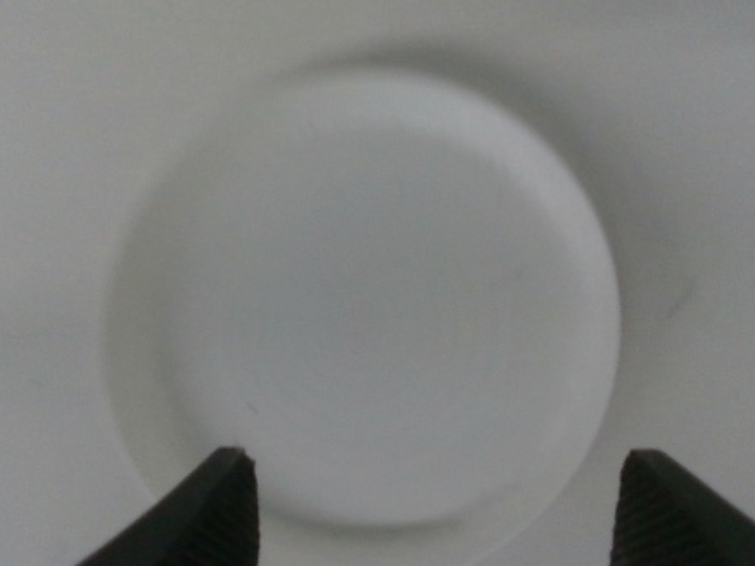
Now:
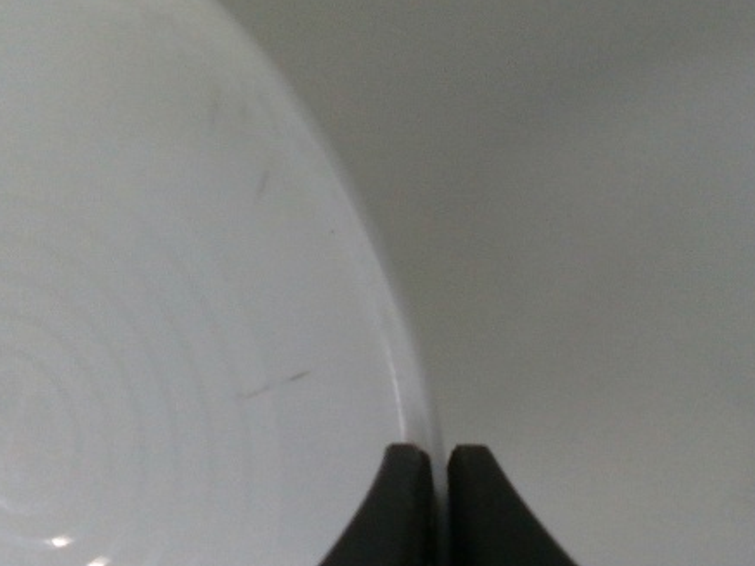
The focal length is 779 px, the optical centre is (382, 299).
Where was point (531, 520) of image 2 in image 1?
on the gripper
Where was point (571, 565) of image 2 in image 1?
on the gripper
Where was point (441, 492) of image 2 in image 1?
on the gripper
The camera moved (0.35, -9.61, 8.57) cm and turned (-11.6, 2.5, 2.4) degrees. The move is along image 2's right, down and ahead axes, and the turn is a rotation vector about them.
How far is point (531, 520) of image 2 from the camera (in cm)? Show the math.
In image 1: it moves with the camera, so can't triangulate
Depth ≈ 9.3 cm
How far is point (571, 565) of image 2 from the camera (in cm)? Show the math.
In image 1: it moves with the camera, so can't triangulate
Depth ≈ 8.3 cm
